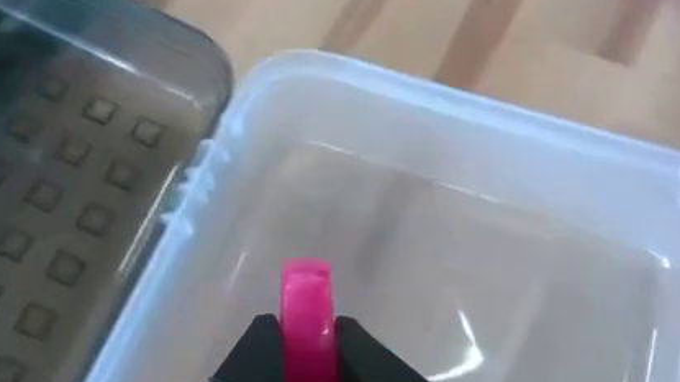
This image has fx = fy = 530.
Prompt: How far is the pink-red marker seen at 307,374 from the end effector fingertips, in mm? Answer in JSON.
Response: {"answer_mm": 18}

